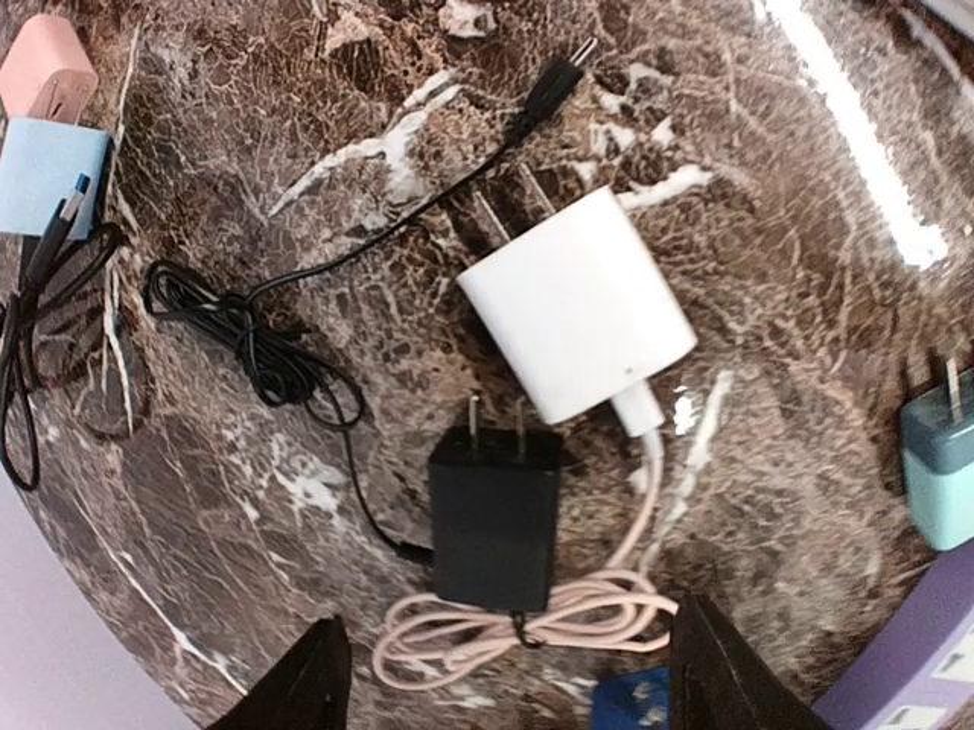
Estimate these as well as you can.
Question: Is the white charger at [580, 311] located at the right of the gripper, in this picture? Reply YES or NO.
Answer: YES

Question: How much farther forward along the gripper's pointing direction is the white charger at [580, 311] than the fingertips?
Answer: approximately 4.7cm

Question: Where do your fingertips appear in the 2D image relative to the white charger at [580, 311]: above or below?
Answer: below

